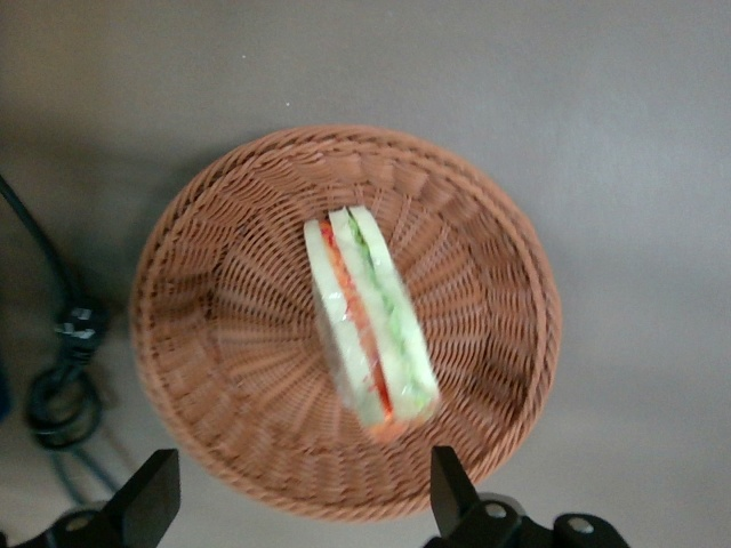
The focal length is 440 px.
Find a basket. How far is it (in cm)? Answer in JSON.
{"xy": [229, 343], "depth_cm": 33.0}
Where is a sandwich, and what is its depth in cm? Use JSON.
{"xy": [369, 325], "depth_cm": 25.3}
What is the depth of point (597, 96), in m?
0.303
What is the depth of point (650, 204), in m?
0.322
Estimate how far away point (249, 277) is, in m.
0.319
